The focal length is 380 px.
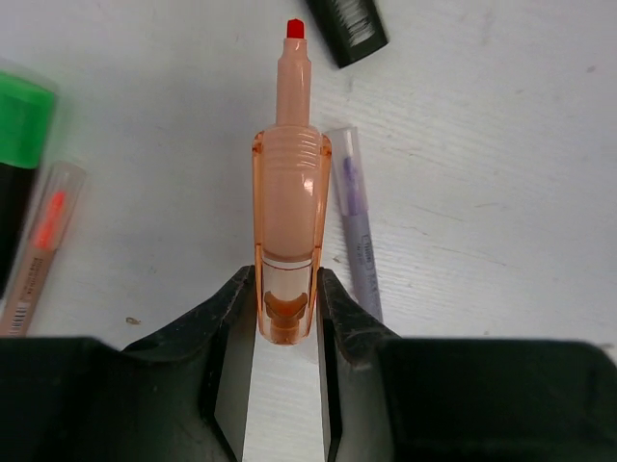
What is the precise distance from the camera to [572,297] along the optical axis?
7.99 inches

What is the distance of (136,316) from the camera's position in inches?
7.39

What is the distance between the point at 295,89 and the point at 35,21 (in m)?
0.113

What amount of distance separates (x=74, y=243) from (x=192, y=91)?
0.294ft

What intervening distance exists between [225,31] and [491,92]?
12.1 centimetres

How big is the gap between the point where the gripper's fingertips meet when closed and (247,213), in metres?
0.044

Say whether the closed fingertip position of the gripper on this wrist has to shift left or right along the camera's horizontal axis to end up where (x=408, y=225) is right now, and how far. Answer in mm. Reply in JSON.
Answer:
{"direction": "right", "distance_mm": 58}

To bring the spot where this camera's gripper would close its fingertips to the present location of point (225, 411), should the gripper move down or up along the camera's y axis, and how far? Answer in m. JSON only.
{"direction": "down", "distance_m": 0.021}

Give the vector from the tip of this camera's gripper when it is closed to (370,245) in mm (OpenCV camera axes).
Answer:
(38, -11, 32)

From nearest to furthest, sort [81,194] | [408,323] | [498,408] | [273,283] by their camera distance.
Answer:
[498,408], [273,283], [81,194], [408,323]

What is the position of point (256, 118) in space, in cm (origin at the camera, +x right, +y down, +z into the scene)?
(-2.0, -5.1, 16.7)

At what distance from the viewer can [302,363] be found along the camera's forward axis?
0.201 metres

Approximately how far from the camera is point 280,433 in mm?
213

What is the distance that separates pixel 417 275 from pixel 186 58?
0.486 feet

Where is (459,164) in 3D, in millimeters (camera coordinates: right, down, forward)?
(75, -33, 179)

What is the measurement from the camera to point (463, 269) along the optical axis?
0.635 feet

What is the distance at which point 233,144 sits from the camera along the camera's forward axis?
6.66 inches

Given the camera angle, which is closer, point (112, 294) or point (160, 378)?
point (160, 378)

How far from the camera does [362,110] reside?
16.9cm

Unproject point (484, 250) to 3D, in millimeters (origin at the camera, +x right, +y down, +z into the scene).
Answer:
(93, 8, 192)

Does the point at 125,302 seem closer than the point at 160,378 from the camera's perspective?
No

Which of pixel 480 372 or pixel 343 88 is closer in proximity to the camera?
pixel 480 372

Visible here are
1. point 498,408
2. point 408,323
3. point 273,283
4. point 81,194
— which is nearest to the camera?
point 498,408

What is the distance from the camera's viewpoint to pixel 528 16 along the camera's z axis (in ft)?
0.536

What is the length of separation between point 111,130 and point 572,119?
0.693ft

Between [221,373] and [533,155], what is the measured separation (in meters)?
0.177

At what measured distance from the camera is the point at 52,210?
16.5 centimetres
